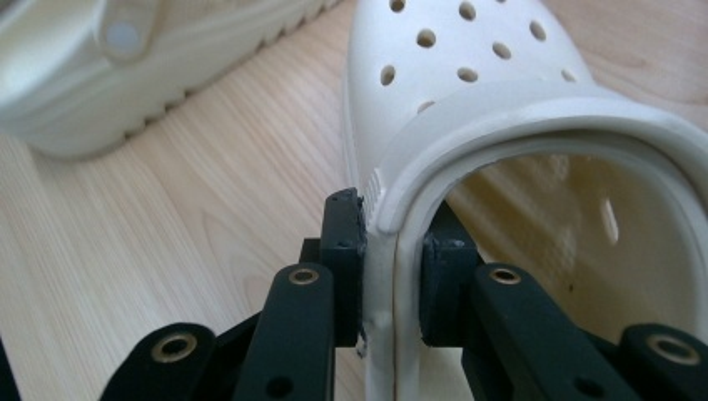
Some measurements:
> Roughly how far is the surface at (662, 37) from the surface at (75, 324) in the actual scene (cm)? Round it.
About 35 cm, straight-line.
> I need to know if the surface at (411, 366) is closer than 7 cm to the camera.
No
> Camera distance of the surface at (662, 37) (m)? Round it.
Roughly 0.19 m.
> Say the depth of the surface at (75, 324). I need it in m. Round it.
The surface at (75, 324) sits about 0.19 m away.
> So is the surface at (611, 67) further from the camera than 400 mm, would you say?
No
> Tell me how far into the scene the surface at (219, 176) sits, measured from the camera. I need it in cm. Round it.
Around 21 cm.
